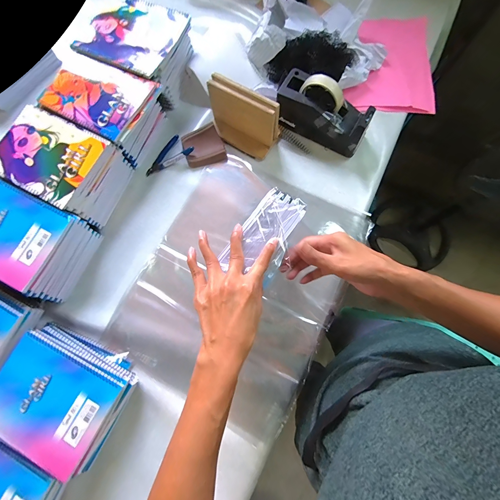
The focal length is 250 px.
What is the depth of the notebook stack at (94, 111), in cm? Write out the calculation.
Edges: (42, 93), (142, 149)
True span: about 25.7 cm
Span in pixels = sqrt((142 - 42)^2 + (149 - 93)^2) = 115 px
Depth = focal length * true span / span in pixels = 250 * 25.7 / 115 = 55.9 cm
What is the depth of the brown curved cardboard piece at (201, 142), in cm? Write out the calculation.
Edges: (210, 122), (223, 161)
True span: about 9.8 cm
Span in pixels = sqrt((223 - 210)^2 + (161 - 122)^2) = 41 px
Depth = focal length * true span / span in pixels = 250 * 9.8 / 41 = 59.8 cm
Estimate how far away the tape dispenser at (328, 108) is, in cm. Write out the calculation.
Edges: (278, 87), (365, 131)
True span: about 21.2 cm
Span in pixels = sqrt((365 - 278)^2 + (131 - 87)^2) = 97 px
Depth = focal length * true span / span in pixels = 250 * 21.2 / 97 = 54.6 cm
